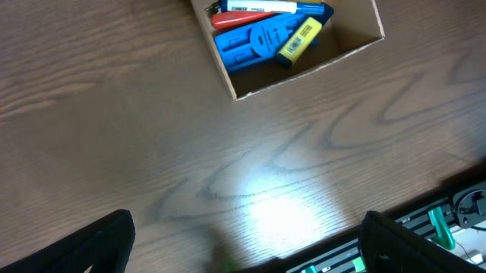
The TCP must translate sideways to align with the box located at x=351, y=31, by 15 cm right.
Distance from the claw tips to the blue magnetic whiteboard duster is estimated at 29 cm.
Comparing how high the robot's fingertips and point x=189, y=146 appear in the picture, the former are lower.
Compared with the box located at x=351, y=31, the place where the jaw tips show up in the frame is lower.
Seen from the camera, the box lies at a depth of 34 cm.
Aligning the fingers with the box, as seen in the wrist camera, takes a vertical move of 5 cm up.
